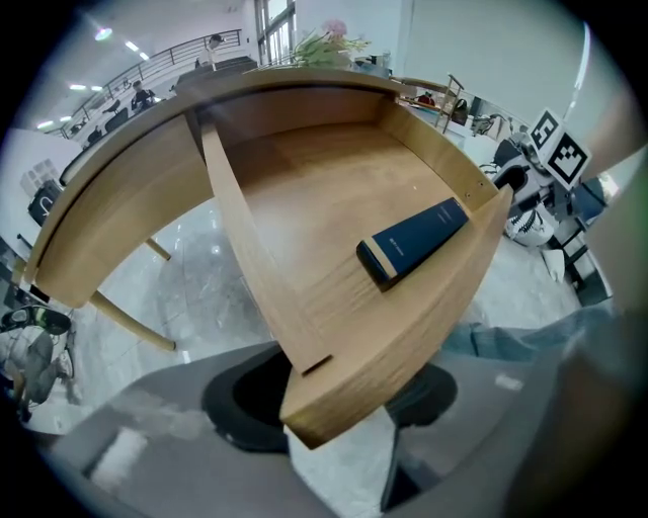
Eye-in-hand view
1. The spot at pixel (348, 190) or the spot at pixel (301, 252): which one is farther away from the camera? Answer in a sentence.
Depth comparison of the spot at pixel (348, 190) and the spot at pixel (301, 252): the farther is the spot at pixel (348, 190).
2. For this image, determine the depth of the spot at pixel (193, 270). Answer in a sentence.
Looking through the camera, the spot at pixel (193, 270) is about 18.1 in away.
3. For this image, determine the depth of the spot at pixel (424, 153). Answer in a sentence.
The spot at pixel (424, 153) appears at a camera distance of 8.6 in.
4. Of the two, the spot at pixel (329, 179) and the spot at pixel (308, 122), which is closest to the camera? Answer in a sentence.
Weighing the spot at pixel (329, 179) against the spot at pixel (308, 122) for camera distance, the nearer is the spot at pixel (329, 179).
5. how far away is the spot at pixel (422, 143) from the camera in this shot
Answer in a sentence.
Measured from the camera, the spot at pixel (422, 143) is 8.3 in away.
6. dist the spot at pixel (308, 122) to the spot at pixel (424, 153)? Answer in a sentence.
As the crow flies, the spot at pixel (308, 122) to the spot at pixel (424, 153) is 8.6 in.
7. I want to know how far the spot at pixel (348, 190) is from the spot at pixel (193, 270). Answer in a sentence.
The 3D distance between the spot at pixel (348, 190) and the spot at pixel (193, 270) comes to 23.8 in.
